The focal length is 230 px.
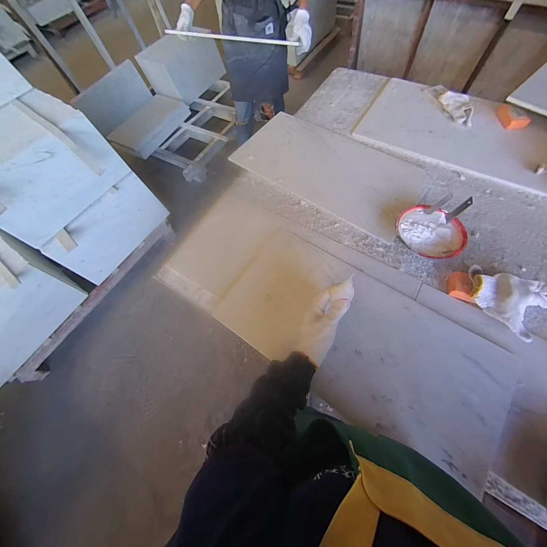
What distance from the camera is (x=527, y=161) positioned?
2.430 feet

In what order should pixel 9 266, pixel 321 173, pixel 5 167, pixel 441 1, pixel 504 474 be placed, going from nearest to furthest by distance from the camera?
pixel 504 474 < pixel 321 173 < pixel 5 167 < pixel 9 266 < pixel 441 1

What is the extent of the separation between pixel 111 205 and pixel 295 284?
1218 millimetres

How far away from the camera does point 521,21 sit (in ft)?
3.713

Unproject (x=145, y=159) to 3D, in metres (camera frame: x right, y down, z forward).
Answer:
(-0.954, -0.855, 1.750)

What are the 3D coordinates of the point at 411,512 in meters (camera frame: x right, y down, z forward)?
(0.118, 0.205, 0.201)

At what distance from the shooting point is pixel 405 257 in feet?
2.068

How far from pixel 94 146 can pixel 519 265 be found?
1669 mm

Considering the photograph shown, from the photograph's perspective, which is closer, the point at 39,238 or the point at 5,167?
the point at 5,167

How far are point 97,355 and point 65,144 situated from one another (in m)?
1.101

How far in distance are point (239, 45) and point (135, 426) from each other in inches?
78.95

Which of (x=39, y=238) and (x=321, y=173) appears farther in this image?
(x=39, y=238)

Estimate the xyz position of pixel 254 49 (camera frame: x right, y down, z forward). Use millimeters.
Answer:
(-93, -1126, 1176)

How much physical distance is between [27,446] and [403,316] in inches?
69.99

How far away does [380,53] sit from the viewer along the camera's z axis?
1.533 metres

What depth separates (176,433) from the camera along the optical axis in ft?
3.947

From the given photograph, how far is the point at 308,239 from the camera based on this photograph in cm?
66.2

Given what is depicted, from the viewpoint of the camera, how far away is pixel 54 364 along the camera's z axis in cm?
128.5

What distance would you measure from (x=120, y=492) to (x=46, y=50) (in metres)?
2.447

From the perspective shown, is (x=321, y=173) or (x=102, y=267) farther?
(x=102, y=267)

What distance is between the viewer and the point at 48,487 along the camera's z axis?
1.082 metres

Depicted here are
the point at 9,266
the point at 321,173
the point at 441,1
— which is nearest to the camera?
the point at 321,173

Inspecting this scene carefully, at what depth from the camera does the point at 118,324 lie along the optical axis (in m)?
1.440
